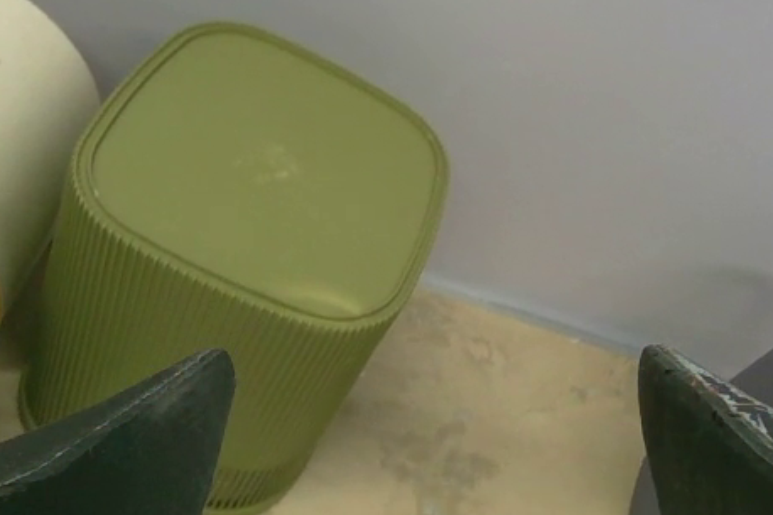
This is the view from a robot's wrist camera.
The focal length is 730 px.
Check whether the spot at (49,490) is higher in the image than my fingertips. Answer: no
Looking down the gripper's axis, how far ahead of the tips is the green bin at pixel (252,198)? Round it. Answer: 0.21 meters
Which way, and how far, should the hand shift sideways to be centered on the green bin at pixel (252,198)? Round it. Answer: 0.12 meters left
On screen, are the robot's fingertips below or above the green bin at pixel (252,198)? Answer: below
